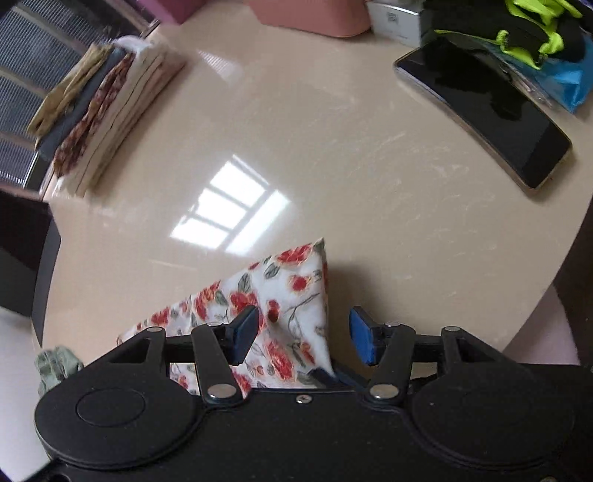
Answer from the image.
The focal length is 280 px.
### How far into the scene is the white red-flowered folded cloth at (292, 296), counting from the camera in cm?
14.7

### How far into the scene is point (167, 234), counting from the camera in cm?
25.8

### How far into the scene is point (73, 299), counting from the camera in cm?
32.1

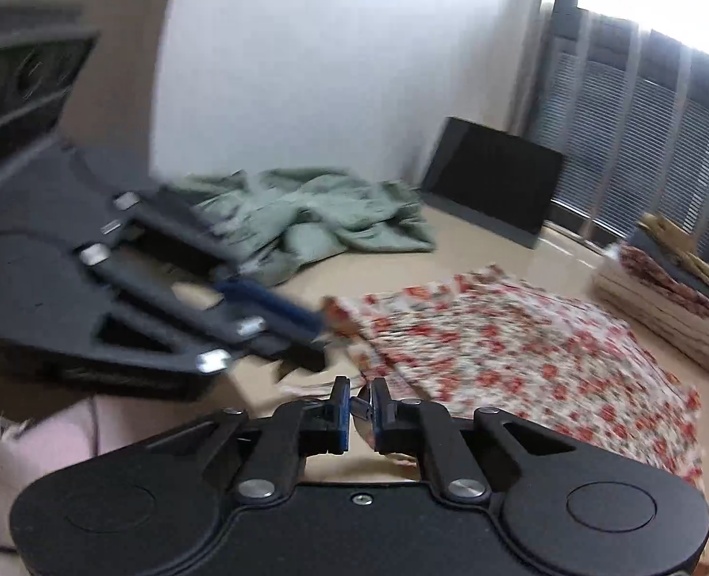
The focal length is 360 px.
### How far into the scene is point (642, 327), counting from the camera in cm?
39.2

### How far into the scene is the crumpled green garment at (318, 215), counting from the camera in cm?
36.5

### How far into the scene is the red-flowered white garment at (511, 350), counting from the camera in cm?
28.2

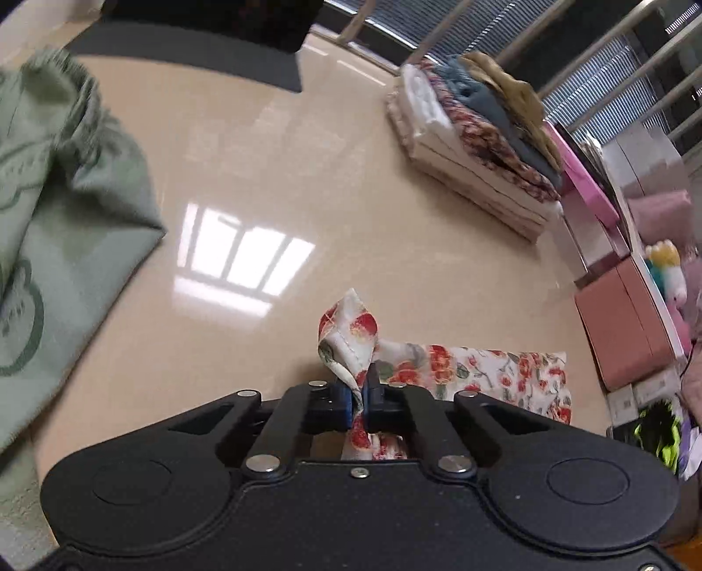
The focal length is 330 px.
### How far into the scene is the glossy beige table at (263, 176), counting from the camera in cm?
21.2

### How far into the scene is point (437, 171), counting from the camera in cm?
33.7

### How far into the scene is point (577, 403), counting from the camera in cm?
31.7

